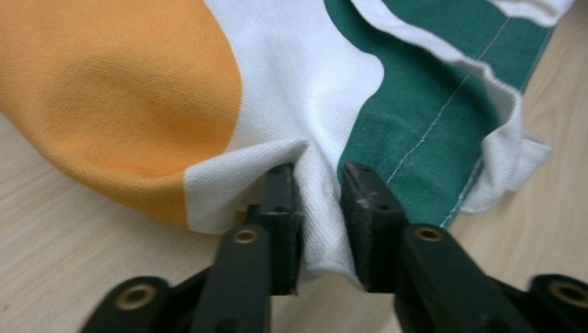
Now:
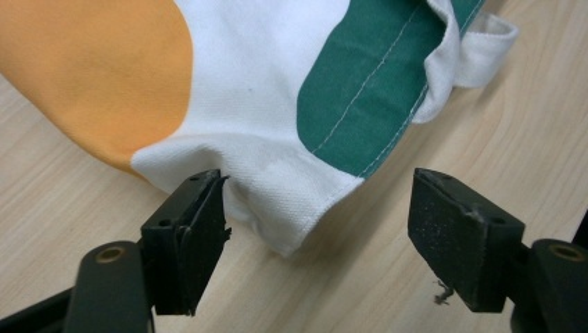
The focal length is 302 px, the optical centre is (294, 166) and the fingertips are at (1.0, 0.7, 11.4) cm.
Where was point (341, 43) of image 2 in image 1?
[377, 115]
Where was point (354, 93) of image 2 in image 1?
[390, 172]
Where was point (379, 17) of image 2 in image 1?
[415, 95]
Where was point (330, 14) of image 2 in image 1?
[362, 87]
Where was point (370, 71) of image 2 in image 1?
[409, 148]
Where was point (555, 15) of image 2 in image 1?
[555, 136]
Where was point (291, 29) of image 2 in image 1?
[319, 102]
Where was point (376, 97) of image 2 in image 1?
[417, 177]
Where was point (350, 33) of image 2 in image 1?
[385, 105]
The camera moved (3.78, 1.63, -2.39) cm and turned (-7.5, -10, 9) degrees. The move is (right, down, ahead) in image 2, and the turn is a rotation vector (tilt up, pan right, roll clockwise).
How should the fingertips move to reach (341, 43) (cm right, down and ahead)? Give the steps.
Same point in image 1: (377, 115)
Lens distortion: small
Without the rotation = (377, 115) rotated by (7.5, 10, -9) degrees = (428, 50)
Disparity in x = 428 − 341 = 87 px
Pixels from centre = 428 − 294 = 134 px
Depth = (focal length × move right − pixels from centre × move ahead) ÷ disparity = (302 × 3.78 − 134 × (-2.39)) ÷ 87 = (1141.56 − (-320.26)) ÷ 87 = 1461.82 ÷ 87 = 16.8 cm
Right of the camera = (x − centre x) × depth ÷ focal length = (341 − 294) × 16.8 ÷ 302 = 2.6 cm
Down from the camera = (y − centre y) × depth ÷ focal length = (43 − 166) × 16.8 ÷ 302 = -6.8 cm
Offset = (right, down, depth) − fingertips = (2.6, -6.8, 16.8) − (1.0, 0.7, 11.4) = (1.6, -7.5, 5.4) cm
Between the fingers? no
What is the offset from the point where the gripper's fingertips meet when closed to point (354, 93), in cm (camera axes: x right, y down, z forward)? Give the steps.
Same point in image 1: (390, 172)
Lens distortion: small
Without the rotation = (390, 172) rotated by (7.5, 10, -9) degrees = (450, 110)
Disparity in x = 450 − 354 = 96 px
Pixels from centre = 450 − 294 = 156 px
Depth = (focal length × move right − pixels from centre × move ahead) ÷ disparity = (302 × 3.78 − 156 × (-2.39)) ÷ 96 = (1141.56 − (-372.84)) ÷ 96 = 1514.4 ÷ 96 = 15.8 cm
Right of the camera = (x − centre x) × depth ÷ focal length = (354 − 294) × 15.8 ÷ 302 = 3.1 cm
Down from the camera = (y − centre y) × depth ÷ focal length = (93 − 166) × 15.8 ÷ 302 = -3.8 cm
Offset = (right, down, depth) − fingertips = (3.1, -3.8, 15.8) − (1.0, 0.7, 11.4) = (2.1, -4.5, 4.4) cm
Between the fingers? no
